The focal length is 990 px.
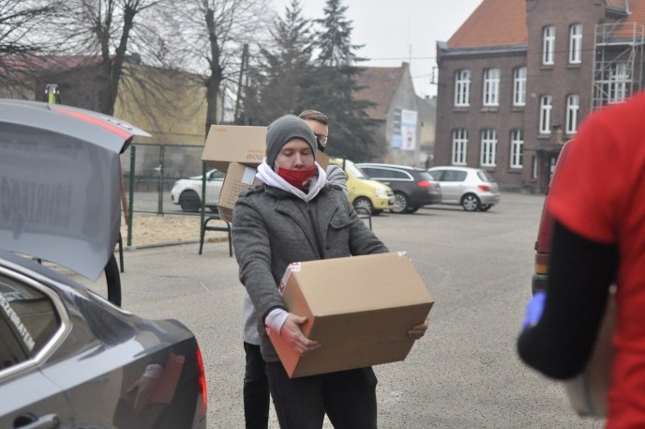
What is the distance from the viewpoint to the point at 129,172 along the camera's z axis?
62.9 ft

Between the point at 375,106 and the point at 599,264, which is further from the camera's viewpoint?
the point at 375,106

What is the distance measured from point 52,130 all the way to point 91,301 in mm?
1129

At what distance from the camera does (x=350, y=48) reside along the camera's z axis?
223ft

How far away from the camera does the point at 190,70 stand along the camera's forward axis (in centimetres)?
4938

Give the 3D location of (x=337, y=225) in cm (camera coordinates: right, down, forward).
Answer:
(6, 5, 397)

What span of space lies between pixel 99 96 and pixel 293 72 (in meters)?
14.8

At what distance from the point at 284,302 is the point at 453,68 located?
66.8m

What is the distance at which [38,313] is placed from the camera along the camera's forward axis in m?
3.04

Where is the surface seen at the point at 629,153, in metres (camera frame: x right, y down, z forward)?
(0.48, -0.10, 1.57)

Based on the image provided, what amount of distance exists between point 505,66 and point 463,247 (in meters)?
48.6

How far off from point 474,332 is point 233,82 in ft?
146

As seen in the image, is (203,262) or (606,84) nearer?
(203,262)

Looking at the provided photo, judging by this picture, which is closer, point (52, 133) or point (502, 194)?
point (52, 133)

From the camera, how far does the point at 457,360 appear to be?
8.17 m

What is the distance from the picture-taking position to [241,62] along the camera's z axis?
52.2 meters

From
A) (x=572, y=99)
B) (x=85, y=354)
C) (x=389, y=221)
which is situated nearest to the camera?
(x=85, y=354)

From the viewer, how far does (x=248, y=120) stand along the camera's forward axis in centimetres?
5393

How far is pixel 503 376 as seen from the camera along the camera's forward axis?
25.0ft

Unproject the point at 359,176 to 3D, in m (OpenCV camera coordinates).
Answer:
(1.13, -1.14, 30.23)

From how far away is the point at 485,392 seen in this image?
7.09 m

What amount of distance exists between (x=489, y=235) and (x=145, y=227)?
7920 millimetres

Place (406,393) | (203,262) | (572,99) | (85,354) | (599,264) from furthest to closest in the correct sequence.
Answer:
1. (572,99)
2. (203,262)
3. (406,393)
4. (85,354)
5. (599,264)
